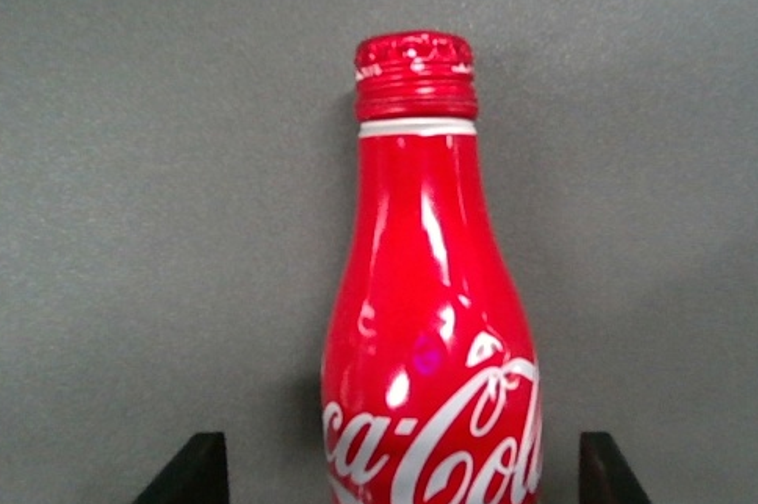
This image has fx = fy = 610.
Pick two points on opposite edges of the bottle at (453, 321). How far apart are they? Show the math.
Actual span ≈ 4.5 cm
Endpoints: (331, 321), (525, 321)
Apparent span = 525 − 331 = 194 px
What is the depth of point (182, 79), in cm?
15.9
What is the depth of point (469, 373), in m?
0.13
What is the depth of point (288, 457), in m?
0.17
